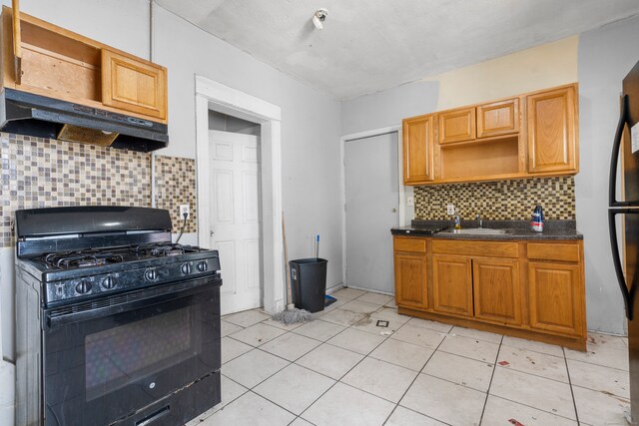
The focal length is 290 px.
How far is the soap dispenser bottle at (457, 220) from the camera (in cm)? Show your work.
Endpoints: (457, 210), (457, 230)
Actual size ~ 22.1 cm
Size in the image = 230 - 210 = 20 px
Distance = focal length * actual size / size in the image = 290 * 22.1 / 20 = 320.4 cm
